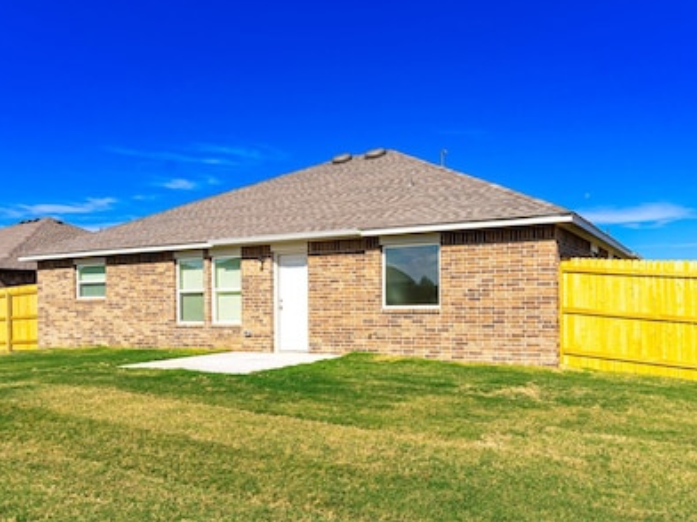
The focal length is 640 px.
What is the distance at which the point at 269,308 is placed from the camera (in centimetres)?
1468

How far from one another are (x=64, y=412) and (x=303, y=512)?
4401 mm

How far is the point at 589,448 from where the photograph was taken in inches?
239

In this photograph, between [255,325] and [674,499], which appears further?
[255,325]

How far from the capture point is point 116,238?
57.5 feet

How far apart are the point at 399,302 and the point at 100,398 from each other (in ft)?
21.2

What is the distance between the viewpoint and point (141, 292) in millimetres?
16711

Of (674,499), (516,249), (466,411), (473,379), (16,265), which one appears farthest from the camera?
(16,265)

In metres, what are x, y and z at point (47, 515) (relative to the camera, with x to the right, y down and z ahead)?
(-1.98, 1.68, 4.28)

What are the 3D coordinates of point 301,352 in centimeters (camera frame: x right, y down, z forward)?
(-104, 202, 1424)

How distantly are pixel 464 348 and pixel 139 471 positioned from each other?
8222mm

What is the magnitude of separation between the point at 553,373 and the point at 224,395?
5558 mm

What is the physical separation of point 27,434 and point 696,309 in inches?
376

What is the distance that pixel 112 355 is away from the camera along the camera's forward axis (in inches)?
569

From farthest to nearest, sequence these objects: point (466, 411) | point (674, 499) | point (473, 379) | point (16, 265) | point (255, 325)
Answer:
1. point (16, 265)
2. point (255, 325)
3. point (473, 379)
4. point (466, 411)
5. point (674, 499)

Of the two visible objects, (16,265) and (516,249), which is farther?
(16,265)

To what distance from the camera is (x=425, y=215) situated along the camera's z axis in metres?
12.9

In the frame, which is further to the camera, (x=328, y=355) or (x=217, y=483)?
(x=328, y=355)

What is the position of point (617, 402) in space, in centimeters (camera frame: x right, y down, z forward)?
(354, 186, 845)

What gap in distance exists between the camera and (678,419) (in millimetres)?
7419

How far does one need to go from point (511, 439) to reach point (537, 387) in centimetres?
319

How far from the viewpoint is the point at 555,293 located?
38.1 ft

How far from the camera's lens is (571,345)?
11.5 meters
